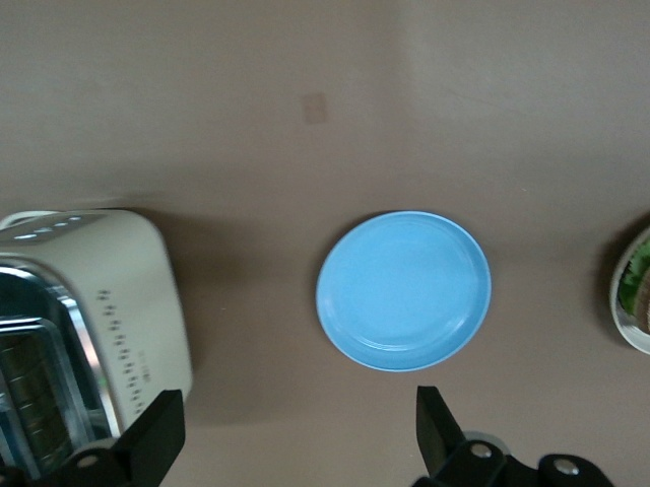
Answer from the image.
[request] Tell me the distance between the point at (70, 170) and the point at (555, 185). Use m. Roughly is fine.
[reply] Approximately 0.53 metres
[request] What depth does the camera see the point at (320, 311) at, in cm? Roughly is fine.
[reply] Approximately 45 centimetres
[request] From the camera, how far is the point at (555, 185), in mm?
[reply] Approximately 441 millimetres
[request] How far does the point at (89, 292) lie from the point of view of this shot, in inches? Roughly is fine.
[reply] Approximately 11 inches
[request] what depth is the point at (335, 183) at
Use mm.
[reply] Approximately 430 millimetres
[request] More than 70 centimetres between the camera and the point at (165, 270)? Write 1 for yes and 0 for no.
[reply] 0
